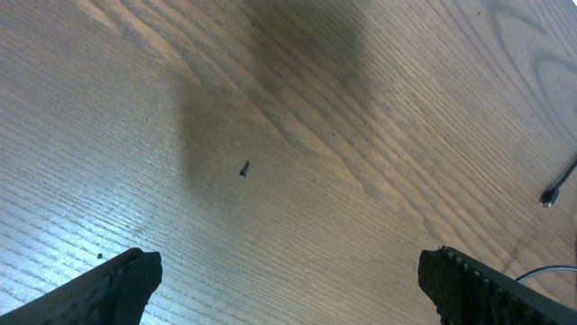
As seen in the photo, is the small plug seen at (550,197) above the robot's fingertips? Yes
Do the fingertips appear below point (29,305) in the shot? No
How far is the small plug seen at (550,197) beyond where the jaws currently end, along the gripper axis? 228 mm
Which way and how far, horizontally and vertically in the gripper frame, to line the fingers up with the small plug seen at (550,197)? Right 315 mm / down 120 mm
